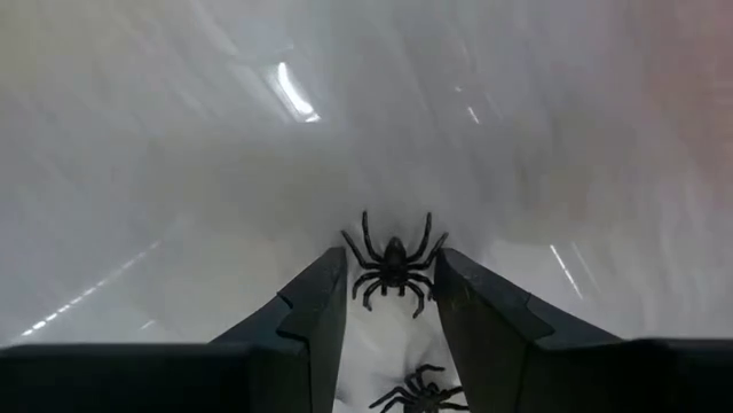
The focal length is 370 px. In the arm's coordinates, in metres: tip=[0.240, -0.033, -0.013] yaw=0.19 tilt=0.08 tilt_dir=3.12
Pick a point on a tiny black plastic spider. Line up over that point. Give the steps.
Tiny black plastic spider: at (393, 265)
Going straight down, the gripper lands at: (401, 268)
Error right in the picture ≈ -0.002 m
Error up in the picture ≈ 0.004 m
Picture right, in the arm's axes = (cos(yaw), sin(yaw)) = (cos(0.19), sin(0.19)) = (0.982, 0.189)
Picture up, in the arm's axes = (-sin(yaw), cos(yaw)) = (-0.189, 0.982)
Move = error right * picture right + error up * picture up = -0.002 * (0.982, 0.189) + 0.004 * (-0.189, 0.982) = (-0.003, 0.004) m
Target = tip + move = (0.240, -0.033) + (-0.003, 0.004) = (0.237, -0.029) m
Distance to move = sqrt((-0.003)^2 + 0.004^2) = 0.005 m
Already lined up (within 0.02 m)? 0.005 < 0.02, so yes
